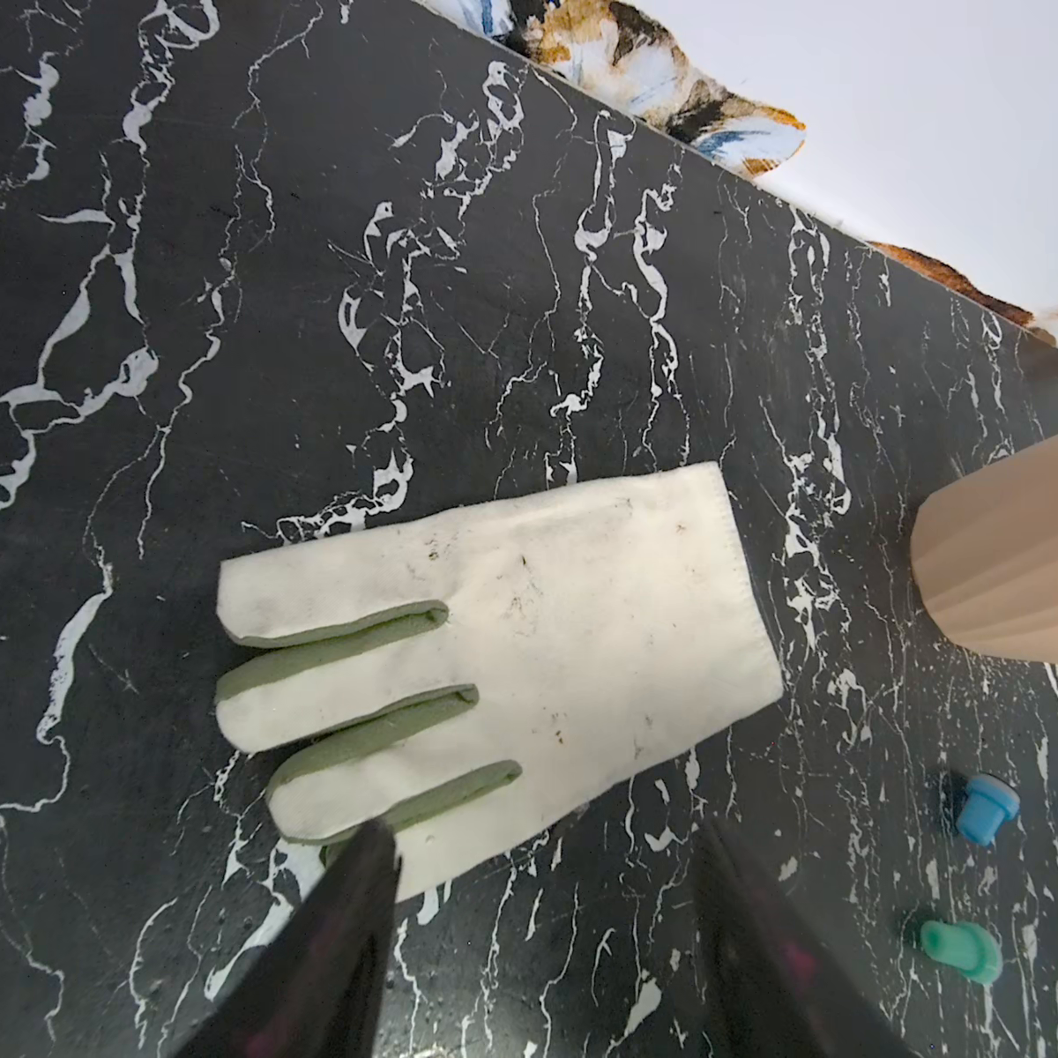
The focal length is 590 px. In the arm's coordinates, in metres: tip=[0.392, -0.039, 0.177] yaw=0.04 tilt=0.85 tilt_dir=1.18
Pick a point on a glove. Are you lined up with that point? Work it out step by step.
Glove: pixel (519, 648)
Going straight down, the gripper lands at: (383, 764)
Offset right in the picture ≈ 0.057 m
Offset up in the picture ≈ 0.043 m
Picture right, in the arm's axes = (cos(yaw), sin(yaw)) = (cos(0.04), sin(0.04)) = (0.999, 0.040)
Picture up, in the arm's axes = (-sin(yaw), cos(yaw)) = (-0.040, 0.999)
Move = offset right × picture right + offset up × picture up = 0.057 × (0.999, 0.040) + 0.043 × (-0.040, 0.999) = (0.055, 0.045) m
Target = tip + move = (0.392, -0.039) + (0.055, 0.045) = (0.447, 0.006) m
Distance to move = √(0.055² + 0.045²) = 0.071 m
Lined up (within 0.02 m)? 0.071 ≥ 0.02, so no
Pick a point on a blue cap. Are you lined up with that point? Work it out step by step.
Blue cap: pixel (995, 802)
Going straight down, the gripper lands at: (383, 764)
Offset right in the picture ≈ 0.360 m
Offset up in the picture ≈ -0.035 m
Picture right, in the arm's axes = (cos(yaw), sin(yaw)) = (cos(0.04), sin(0.04)) = (0.999, 0.040)
Picture up, in the arm's axes = (-sin(yaw), cos(yaw)) = (-0.040, 0.999)
Move = offset right × picture right + offset up × picture up = 0.360 × (0.999, 0.040) + (-0.035) × (-0.040, 0.999) = (0.361, -0.021) m
Target = tip + move = (0.392, -0.039) + (0.361, -0.021) = (0.753, -0.060) m
Distance to move = √(0.361² + (-0.021)²) = 0.362 m
Lined up (within 0.02 m)? 0.362 ≥ 0.02, so no
